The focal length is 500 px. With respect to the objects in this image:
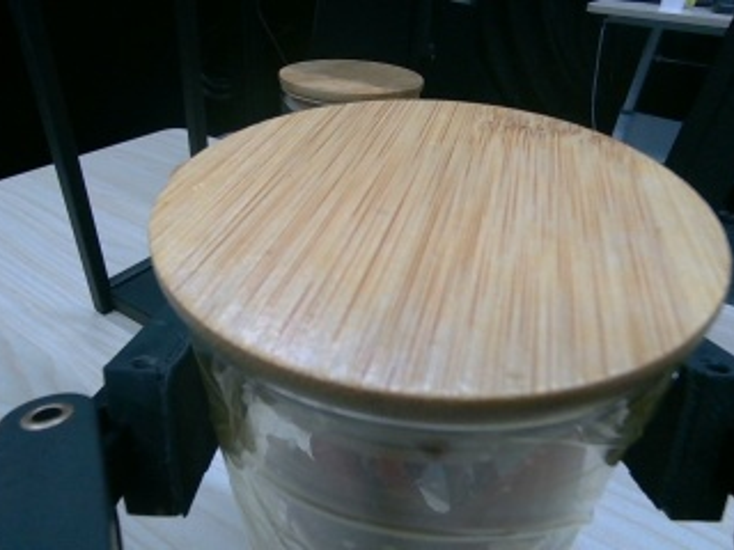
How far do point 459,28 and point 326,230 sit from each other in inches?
83.44

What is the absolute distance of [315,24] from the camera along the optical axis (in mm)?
1661

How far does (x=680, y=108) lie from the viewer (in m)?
1.711

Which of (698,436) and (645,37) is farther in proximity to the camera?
(645,37)

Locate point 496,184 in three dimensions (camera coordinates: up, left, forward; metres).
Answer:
(0.013, -0.018, 0.069)

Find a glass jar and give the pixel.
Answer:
(423,482)

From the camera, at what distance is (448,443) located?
0.045 meters

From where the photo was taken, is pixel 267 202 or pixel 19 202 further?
pixel 19 202

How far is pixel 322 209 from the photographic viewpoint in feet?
0.210

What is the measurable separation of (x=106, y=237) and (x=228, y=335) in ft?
1.392

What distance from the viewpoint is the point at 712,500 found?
7.1 centimetres

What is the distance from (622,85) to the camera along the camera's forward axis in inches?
69.84

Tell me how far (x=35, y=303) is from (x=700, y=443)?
388 millimetres

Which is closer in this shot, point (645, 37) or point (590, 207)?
point (590, 207)

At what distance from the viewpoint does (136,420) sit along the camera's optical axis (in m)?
0.066

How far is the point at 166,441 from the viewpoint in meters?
0.066

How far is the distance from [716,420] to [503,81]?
2219mm

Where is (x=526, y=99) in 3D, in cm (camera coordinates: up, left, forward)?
(71.7, -65.1, 204.1)
